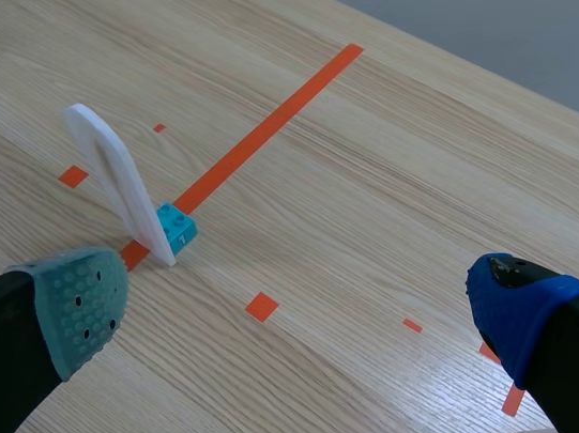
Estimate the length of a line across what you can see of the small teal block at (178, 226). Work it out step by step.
Real size ≈ 3.6 cm
Edge pixels: (169, 204), (186, 244)
Apparent size = sqrt((186 - 169)^2 + (244 - 204)^2) = 43 px
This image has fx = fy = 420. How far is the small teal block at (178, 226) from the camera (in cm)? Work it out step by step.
Depth = focal length * real size / apparent size = 420 * 3.6 / 43 = 35.2 cm
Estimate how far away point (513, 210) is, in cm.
39.7
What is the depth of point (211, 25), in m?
0.488
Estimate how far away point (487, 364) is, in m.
0.324
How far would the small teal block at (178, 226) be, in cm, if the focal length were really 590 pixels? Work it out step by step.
Depth = focal length * real size / apparent size = 590 * 3.6 / 43 = 49.4 cm
